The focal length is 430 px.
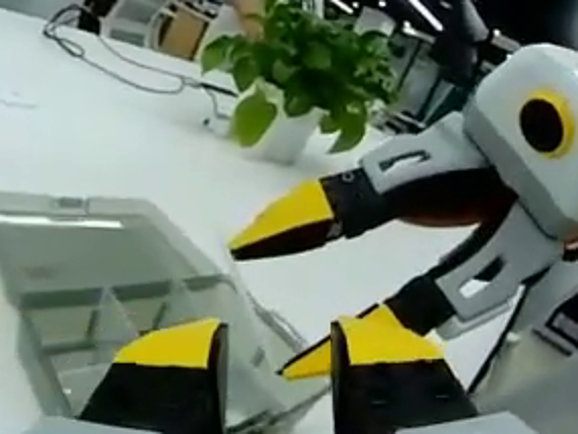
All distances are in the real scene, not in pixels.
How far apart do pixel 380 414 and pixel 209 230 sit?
39.8 cm

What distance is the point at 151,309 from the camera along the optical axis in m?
0.278

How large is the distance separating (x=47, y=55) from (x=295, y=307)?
67.0 cm

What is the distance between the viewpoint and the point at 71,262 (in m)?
0.266

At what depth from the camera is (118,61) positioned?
88.6cm

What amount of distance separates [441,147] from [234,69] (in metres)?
0.578

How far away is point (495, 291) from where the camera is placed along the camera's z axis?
0.163m

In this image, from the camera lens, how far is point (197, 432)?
0.229 feet

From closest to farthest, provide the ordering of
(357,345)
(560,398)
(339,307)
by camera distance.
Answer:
(357,345) → (560,398) → (339,307)

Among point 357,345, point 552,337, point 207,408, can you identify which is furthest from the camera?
point 552,337

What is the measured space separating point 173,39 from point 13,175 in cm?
416.9

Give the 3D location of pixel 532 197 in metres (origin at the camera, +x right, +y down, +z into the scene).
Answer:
(0.108, -0.004, 0.168)

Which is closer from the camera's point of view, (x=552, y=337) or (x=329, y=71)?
(x=329, y=71)

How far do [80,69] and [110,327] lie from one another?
65.8 cm

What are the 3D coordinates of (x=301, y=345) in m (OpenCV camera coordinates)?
(0.009, 0.089, 0.284)

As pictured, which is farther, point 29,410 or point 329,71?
point 329,71

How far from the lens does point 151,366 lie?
8.7 cm

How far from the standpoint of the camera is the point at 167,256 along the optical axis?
32.9 centimetres

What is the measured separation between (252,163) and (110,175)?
312mm

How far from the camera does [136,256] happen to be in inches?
12.20

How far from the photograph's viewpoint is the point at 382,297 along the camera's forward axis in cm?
51.0

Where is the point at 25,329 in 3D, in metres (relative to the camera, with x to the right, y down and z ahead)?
(-0.131, 0.064, 0.184)

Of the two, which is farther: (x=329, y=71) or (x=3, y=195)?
(x=329, y=71)
